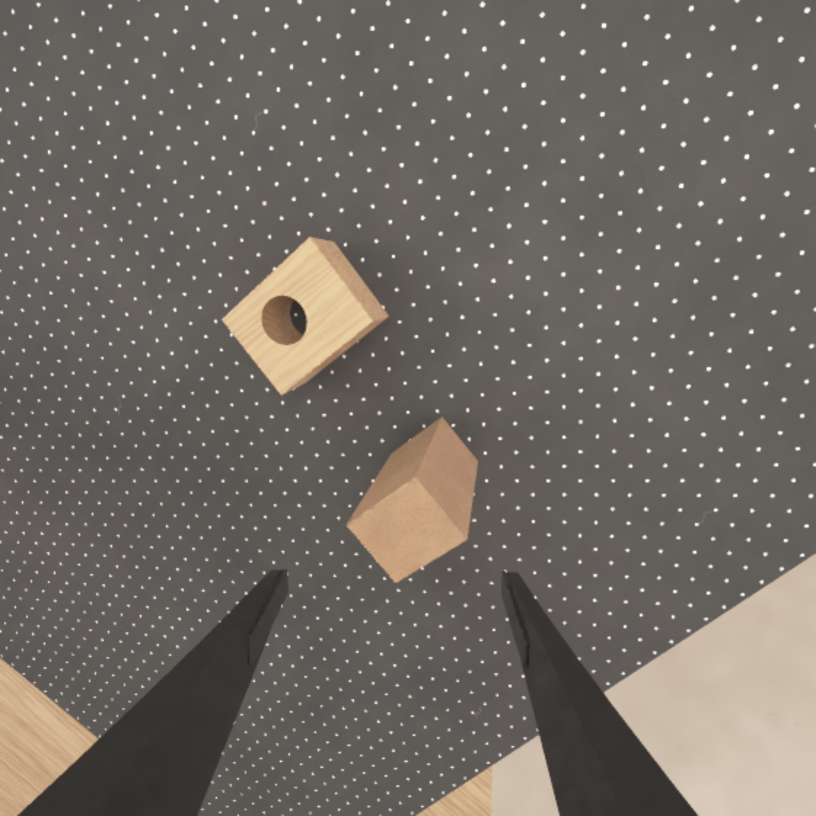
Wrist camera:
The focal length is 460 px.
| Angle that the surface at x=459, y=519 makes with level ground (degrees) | 89 |
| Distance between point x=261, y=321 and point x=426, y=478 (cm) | 11.4 |
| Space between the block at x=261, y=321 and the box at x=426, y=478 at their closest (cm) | 6.1 |
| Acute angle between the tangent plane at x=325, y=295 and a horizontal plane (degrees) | 0 |
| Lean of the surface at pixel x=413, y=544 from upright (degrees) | 90 |
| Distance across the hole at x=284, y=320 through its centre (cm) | 2.4 |
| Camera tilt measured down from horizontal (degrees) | 71 |
